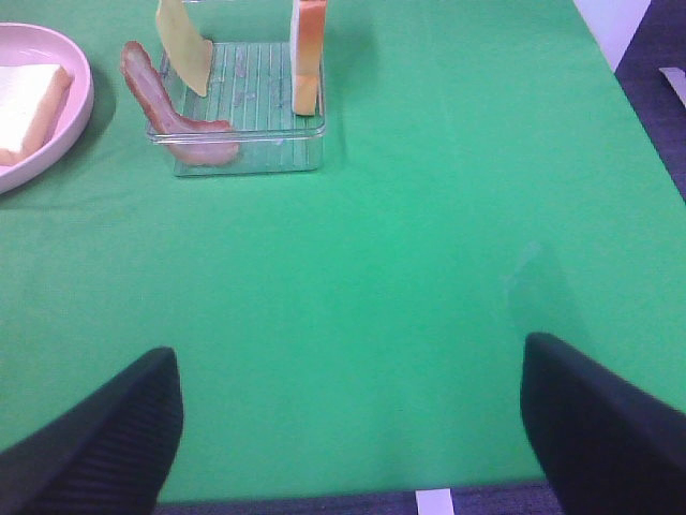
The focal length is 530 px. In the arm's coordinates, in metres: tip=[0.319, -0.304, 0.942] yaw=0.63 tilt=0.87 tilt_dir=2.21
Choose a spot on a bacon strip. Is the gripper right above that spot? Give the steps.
Bacon strip: at (144, 81)
Where the gripper would land: (337, 474)
Error right in the picture ≈ -0.141 m
Error up in the picture ≈ 0.258 m
Picture right, in the arm's axes = (cos(yaw), sin(yaw)) = (cos(0.63), sin(0.63)) = (0.808, 0.589)
Picture up, in the arm's axes = (-sin(yaw), cos(yaw)) = (-0.589, 0.808)
Move = error right × picture right + error up × picture up = -0.141 × (0.808, 0.589) + 0.258 × (-0.589, 0.808) = (-0.266, 0.125) m
Target = tip + move = (0.319, -0.304) + (-0.266, 0.125) = (0.053, -0.179) m
Distance to move = √((-0.266)² + 0.125²) = 0.294 m
Lined up (within 0.02 m)? 0.294 ≥ 0.02, so no
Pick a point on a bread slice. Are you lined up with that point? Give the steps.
Bread slice: at (303, 58)
Where the gripper would land: (337, 474)
Error right in the picture ≈ -0.028 m
Error up in the picture ≈ 0.295 m
Picture right, in the arm's axes = (cos(yaw), sin(yaw)) = (cos(0.63), sin(0.63)) = (0.808, 0.589)
Picture up, in the arm's axes = (-sin(yaw), cos(yaw)) = (-0.589, 0.808)
Move = error right × picture right + error up × picture up = -0.028 × (0.808, 0.589) + 0.295 × (-0.589, 0.808) = (-0.196, 0.222) m
Target = tip + move = (0.319, -0.304) + (-0.196, 0.222) = (0.123, -0.082) m
Distance to move = √((-0.196)² + 0.222²) = 0.296 m
Lined up (within 0.02 m)? 0.296 ≥ 0.02, so no
